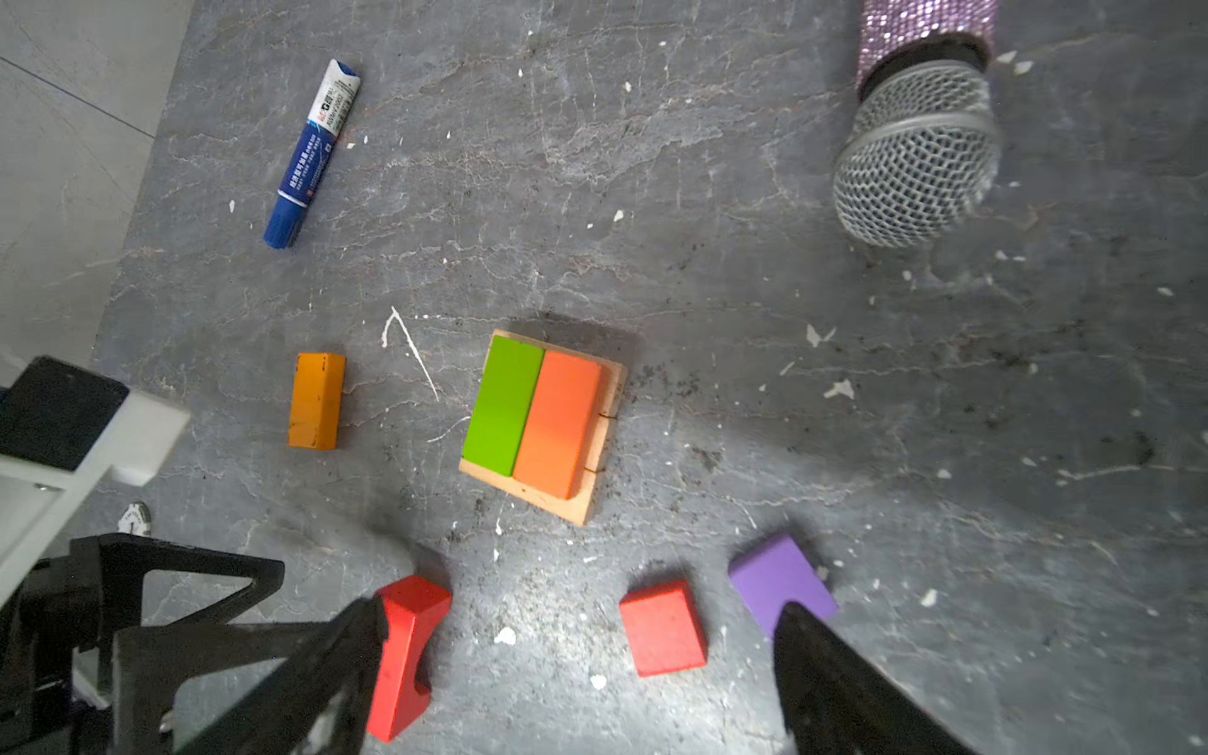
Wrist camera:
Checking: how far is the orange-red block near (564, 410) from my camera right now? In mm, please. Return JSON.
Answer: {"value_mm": 194}
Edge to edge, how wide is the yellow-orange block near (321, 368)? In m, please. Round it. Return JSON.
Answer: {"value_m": 0.03}
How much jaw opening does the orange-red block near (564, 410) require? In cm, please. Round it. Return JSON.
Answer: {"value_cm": 3}
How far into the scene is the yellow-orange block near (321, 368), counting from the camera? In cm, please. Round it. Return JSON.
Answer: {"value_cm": 27}
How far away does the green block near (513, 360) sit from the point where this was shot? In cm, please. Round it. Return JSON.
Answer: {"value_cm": 21}
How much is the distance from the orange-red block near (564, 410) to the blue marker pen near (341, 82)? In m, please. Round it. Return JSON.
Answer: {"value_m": 0.28}
